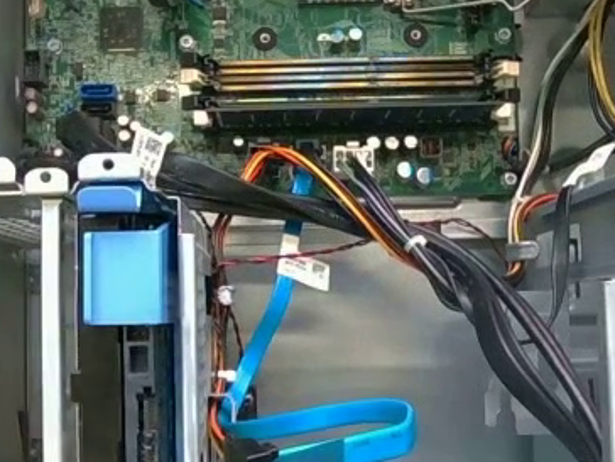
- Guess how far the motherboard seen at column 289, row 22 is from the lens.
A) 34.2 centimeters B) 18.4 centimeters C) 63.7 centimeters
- A)
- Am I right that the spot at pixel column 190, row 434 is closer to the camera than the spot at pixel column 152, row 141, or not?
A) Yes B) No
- A)
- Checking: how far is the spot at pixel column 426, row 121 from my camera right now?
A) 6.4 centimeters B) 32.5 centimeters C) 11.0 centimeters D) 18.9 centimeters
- B)
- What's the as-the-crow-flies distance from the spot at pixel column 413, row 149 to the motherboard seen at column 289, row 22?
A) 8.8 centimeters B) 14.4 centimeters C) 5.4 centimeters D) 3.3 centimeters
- A)
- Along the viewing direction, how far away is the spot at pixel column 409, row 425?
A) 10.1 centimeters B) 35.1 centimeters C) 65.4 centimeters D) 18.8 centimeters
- D)
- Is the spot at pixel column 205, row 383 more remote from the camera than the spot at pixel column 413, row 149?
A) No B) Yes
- A)
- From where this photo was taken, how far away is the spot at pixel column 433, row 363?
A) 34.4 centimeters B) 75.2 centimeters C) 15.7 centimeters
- A)
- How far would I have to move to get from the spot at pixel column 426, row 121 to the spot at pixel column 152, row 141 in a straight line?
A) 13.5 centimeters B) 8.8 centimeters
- A)
